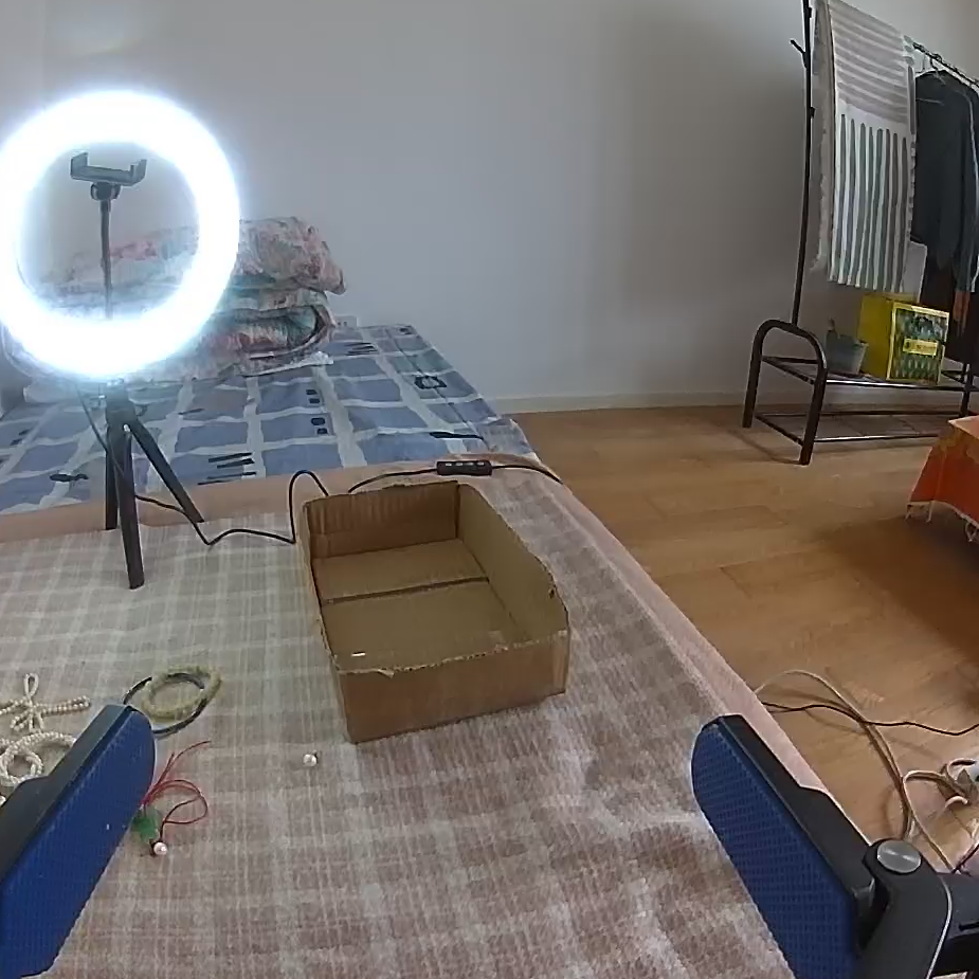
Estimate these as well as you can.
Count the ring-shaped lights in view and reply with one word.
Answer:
One
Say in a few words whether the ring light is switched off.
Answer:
No, it's lit.
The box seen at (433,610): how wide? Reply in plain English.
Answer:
The physical width of the box seen at (433,610) comes out to 7.6 in.
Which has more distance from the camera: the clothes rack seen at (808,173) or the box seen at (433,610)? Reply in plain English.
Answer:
Between the box seen at (433,610) and the clothes rack seen at (808,173), the one lying at greater depth is the clothes rack.
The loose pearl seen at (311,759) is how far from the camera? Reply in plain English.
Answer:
From the lens, the loose pearl seen at (311,759) is about 16.1 in away.
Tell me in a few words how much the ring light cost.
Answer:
Can't tell from the photo.
